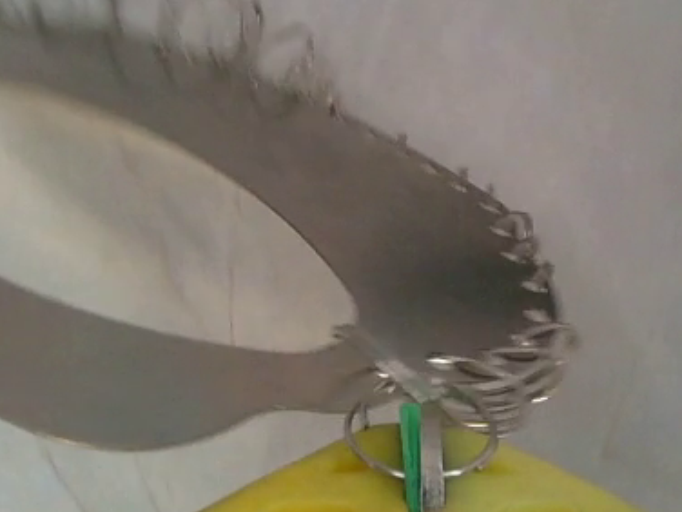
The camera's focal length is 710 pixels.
Looking at this photo, what's the depth of the green key at (412, 451), in centimetres? Use a full sentence.
Answer:
The camera sees the green key at (412, 451) at a depth of 8.1 cm.
Tell me: the surface at (418, 476) or the surface at (55, 438), which is nearer the camera? Use a full sentence.
Answer:
Out of the surface at (418, 476) and the surface at (55, 438), closest to the camera is the surface at (418, 476).
How far does the camera sit from the surface at (311, 235), in centimetres? Use a full sentence.
Answer:
The surface at (311, 235) appears at a camera distance of 20.5 cm.
What's the 3D distance the surface at (55, 438) to the surface at (418, 476), in centimetres? Use a full sentence.
Answer:
The Euclidean distance from the surface at (55, 438) to the surface at (418, 476) measures 14.1 cm.
How far into the scene is the surface at (316, 157), counting from the camera, in centimetres? Use a full sentence.
Answer:
In camera coordinates, the surface at (316, 157) has a depth of 20.7 cm.
how far the green key at (412, 451) from the surface at (311, 235)
Measure in centimetres. Use a full sentence.
Answer:
The distance from the green key at (412, 451) to the surface at (311, 235) is 12.9 cm.
What's the spatial distance between the surface at (592, 402) and the surface at (316, 157), in centimetres? Reply in plain English.
Answer:
Straight-line distance, the surface at (592, 402) to the surface at (316, 157): 11.0 cm.
